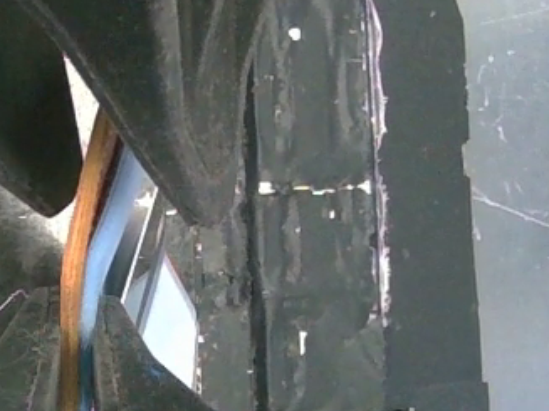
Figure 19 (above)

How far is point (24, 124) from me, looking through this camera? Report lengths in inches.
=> 5.2 inches
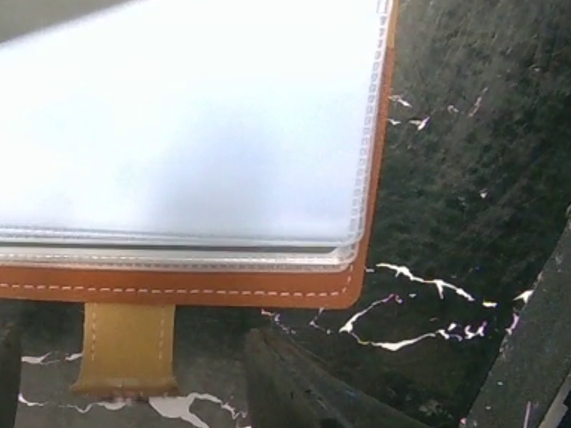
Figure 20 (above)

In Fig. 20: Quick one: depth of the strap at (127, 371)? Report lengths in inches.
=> 5.6 inches
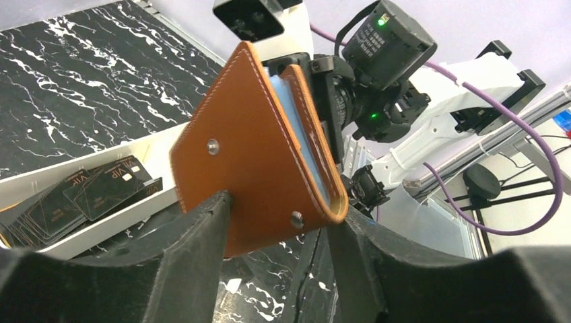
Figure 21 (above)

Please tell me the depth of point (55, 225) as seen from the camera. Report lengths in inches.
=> 13.4 inches
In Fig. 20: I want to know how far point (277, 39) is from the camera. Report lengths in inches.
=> 5.1 inches
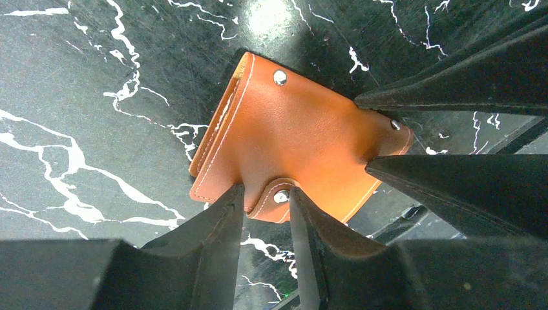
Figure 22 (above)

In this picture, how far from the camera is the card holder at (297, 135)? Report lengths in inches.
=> 5.3 inches
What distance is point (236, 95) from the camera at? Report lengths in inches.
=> 4.6 inches
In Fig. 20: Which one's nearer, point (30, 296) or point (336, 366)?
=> point (30, 296)
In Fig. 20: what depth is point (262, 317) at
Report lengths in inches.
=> 6.2 inches
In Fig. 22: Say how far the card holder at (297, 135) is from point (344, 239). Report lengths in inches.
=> 2.7 inches
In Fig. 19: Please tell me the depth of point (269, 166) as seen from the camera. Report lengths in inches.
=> 14.3 inches
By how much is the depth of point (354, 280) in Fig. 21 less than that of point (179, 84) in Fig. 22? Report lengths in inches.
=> 1.2 inches
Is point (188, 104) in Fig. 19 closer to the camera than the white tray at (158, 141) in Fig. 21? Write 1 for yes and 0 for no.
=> 1
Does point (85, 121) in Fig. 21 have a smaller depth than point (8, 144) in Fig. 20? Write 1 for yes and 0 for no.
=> 0
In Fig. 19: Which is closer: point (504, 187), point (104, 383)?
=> point (104, 383)
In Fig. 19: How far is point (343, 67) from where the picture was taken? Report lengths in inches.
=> 15.1 inches
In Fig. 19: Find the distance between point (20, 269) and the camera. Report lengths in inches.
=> 11.8 inches
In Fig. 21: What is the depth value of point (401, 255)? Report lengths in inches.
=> 2.7 inches
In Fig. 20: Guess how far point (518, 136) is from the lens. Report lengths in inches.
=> 6.3 inches
